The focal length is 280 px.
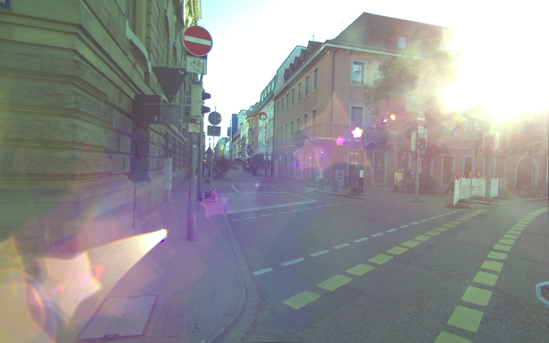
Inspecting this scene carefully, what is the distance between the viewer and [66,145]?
11.4 ft

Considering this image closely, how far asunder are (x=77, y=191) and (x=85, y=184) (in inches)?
16.3

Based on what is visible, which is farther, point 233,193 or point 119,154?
point 233,193

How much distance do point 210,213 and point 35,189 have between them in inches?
217

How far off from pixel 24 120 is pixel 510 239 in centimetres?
858

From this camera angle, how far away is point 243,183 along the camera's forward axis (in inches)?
912

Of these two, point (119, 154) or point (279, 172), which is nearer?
point (119, 154)

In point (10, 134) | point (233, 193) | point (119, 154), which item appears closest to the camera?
point (10, 134)

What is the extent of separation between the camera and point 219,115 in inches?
501

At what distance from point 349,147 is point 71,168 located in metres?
22.3

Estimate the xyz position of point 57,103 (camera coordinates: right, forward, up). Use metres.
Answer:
(-2.60, 3.35, 0.80)

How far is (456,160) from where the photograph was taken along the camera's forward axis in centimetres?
2663

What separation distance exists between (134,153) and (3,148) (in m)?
4.65

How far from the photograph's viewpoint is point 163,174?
10606 mm

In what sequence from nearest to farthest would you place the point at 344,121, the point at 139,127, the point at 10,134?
1. the point at 10,134
2. the point at 139,127
3. the point at 344,121

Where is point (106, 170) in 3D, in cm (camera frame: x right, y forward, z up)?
(-290, 480, 5)

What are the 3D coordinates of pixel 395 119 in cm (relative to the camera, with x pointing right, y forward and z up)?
(652, 1539, 287)

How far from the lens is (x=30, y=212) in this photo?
3281 millimetres

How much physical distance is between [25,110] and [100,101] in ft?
4.39

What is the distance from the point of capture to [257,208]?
10.4m

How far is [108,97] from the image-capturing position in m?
4.78

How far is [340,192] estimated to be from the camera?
16306 mm

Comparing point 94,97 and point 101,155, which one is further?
point 101,155
